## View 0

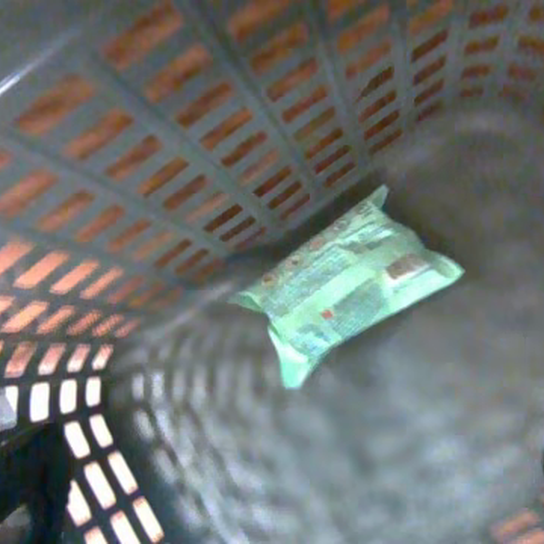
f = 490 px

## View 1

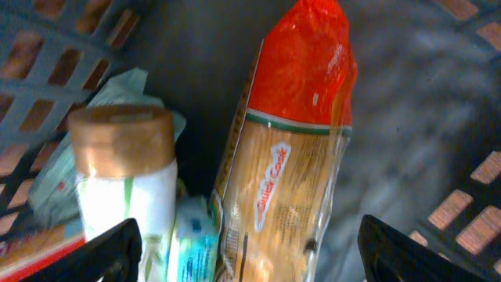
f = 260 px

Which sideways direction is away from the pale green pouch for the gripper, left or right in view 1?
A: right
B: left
A

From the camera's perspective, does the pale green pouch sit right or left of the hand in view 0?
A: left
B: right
B

